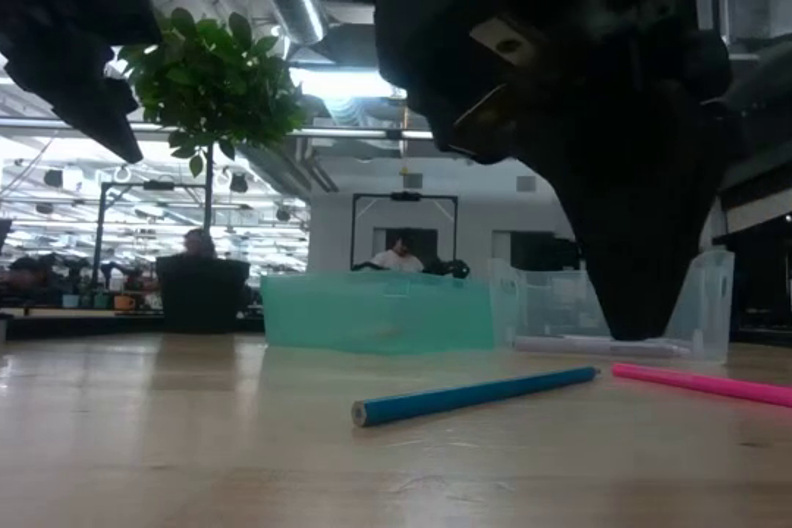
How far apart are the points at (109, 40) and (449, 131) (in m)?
0.37
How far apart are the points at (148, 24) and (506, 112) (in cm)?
35.6
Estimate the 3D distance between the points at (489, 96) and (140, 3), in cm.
34.4
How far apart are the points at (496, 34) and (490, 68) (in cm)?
6.9
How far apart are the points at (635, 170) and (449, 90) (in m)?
0.06
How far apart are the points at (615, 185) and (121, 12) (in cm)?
41.6
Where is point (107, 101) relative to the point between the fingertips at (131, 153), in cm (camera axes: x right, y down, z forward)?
-0.3, -3.3, -2.2
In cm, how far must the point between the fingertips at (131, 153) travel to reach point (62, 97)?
5.5
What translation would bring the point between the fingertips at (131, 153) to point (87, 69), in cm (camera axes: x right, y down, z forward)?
-1.2, -5.4, -3.1
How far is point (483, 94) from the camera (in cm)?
19.0
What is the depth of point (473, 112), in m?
0.20
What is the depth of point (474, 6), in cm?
10.2
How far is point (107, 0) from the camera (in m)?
0.37
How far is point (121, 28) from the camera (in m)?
0.39
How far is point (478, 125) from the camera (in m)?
0.21
